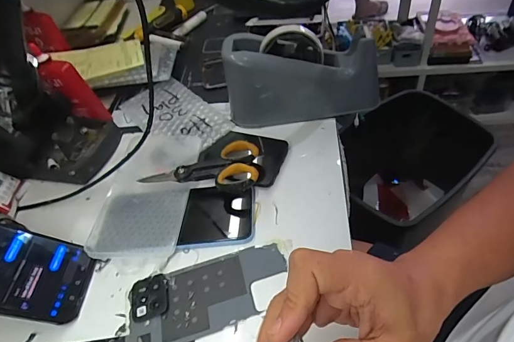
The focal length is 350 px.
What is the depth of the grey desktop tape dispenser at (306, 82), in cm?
46.8
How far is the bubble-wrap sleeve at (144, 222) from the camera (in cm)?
39.9
